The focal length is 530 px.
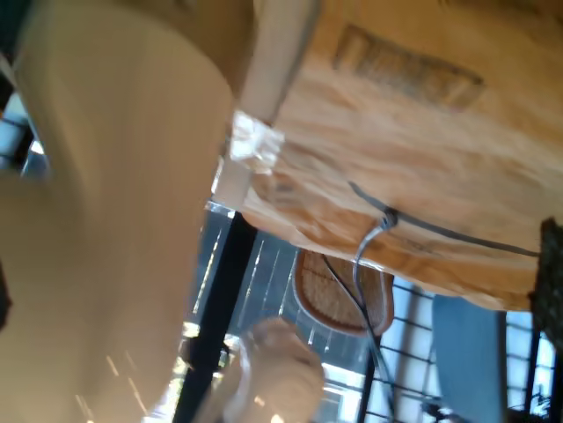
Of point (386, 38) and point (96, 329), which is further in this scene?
point (386, 38)

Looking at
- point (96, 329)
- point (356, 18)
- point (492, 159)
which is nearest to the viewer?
point (96, 329)

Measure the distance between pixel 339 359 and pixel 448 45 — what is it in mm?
2907

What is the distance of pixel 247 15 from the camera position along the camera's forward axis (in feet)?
0.760

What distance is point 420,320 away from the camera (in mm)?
2862

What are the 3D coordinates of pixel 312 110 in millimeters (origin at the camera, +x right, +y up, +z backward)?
(26, 81, -417)

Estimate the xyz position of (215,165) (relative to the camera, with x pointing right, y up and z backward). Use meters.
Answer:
(-0.026, 0.021, -0.221)

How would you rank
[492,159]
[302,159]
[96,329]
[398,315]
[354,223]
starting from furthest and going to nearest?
1. [398,315]
2. [354,223]
3. [302,159]
4. [492,159]
5. [96,329]

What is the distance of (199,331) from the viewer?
2.768 metres

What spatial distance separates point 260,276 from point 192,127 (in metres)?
2.800

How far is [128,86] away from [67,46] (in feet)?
0.096

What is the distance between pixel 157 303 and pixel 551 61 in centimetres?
22.2

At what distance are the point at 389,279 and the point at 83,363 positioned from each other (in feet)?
8.190

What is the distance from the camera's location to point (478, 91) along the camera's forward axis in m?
0.300

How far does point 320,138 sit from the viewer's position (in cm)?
48.4

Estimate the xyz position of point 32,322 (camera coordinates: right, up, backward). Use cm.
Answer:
(-7.8, -3.4, -17.0)

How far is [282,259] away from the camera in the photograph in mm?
3018

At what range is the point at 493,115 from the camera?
0.321 m

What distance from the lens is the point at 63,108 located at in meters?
0.196

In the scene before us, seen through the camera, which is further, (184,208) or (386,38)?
(386,38)

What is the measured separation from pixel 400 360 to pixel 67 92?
281.8 centimetres

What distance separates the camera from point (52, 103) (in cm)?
20.0

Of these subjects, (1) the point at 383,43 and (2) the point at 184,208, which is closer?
(2) the point at 184,208
